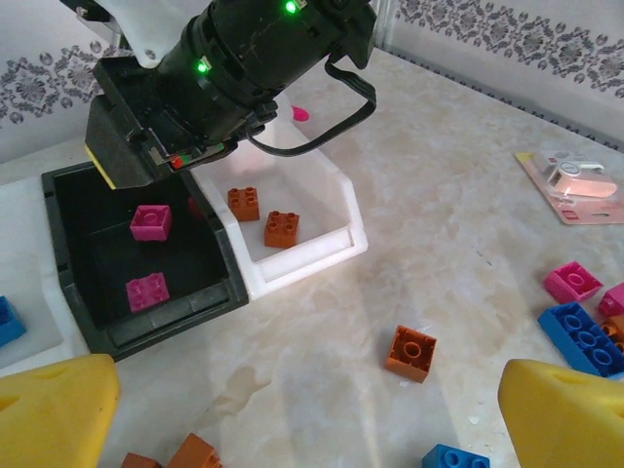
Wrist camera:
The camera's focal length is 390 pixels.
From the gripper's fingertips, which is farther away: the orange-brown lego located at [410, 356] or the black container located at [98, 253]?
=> The black container
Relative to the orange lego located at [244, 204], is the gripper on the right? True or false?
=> True
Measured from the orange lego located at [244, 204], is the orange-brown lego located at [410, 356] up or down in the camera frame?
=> Down
